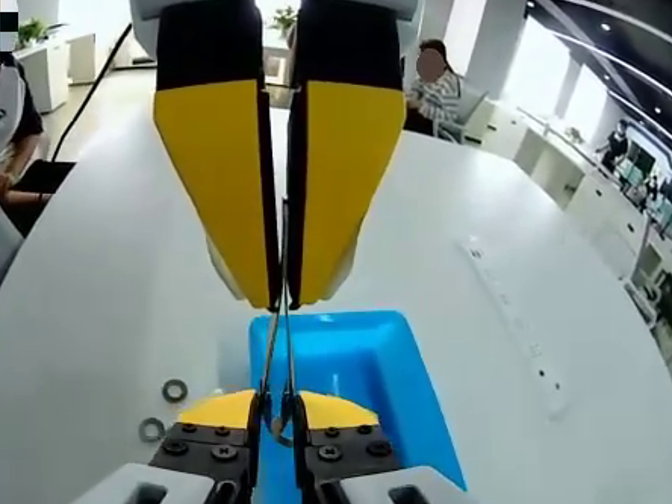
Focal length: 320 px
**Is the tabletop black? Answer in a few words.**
No, it's white.

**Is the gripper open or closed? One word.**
Closed

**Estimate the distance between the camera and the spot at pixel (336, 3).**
approximately 5.4 centimetres

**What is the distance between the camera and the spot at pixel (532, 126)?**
approximately 246.2 centimetres

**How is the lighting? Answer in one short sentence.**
The room is brightly lit, with strong light coming from the windows.

